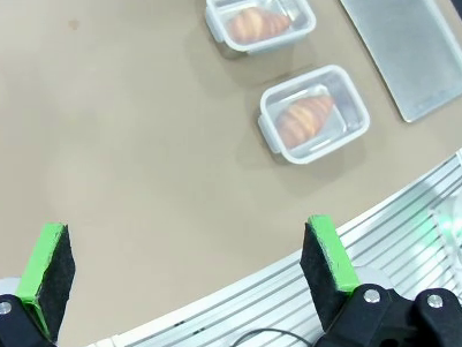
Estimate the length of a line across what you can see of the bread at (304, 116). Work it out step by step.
Actual size: about 6.5 cm
Opposite edges: (296, 102), (316, 134)
Size in the image = sqrt((316 - 296)^2 + (134 - 102)^2) = 38 px
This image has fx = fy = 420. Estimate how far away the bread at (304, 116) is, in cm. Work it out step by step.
Depth = focal length * actual size / size in the image = 420 * 6.5 / 38 = 71.8 cm
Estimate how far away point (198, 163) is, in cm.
66.4
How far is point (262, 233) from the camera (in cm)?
64.9
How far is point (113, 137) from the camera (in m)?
0.647
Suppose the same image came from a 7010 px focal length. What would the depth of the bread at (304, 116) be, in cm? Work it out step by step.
Depth = focal length * actual size / size in the image = 7010 * 6.5 / 38 = 1199.1 cm
